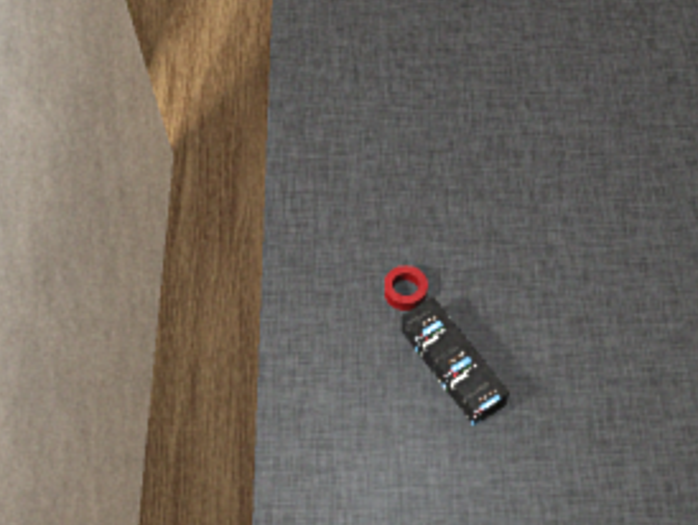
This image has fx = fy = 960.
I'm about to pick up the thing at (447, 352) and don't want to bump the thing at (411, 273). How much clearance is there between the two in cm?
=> 1.4
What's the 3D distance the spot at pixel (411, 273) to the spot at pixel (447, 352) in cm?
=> 12.2
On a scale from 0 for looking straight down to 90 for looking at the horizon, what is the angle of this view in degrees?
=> 32
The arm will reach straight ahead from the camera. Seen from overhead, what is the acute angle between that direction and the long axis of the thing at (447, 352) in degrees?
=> 30
